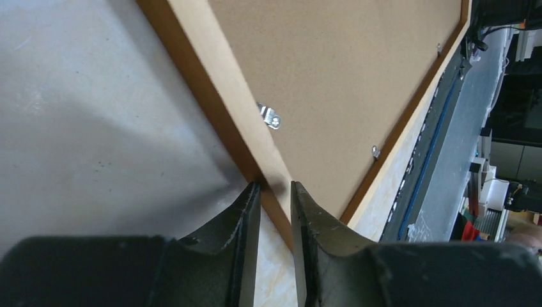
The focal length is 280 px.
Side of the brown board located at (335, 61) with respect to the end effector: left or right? right
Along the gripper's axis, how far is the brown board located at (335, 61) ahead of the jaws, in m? around 0.091 m
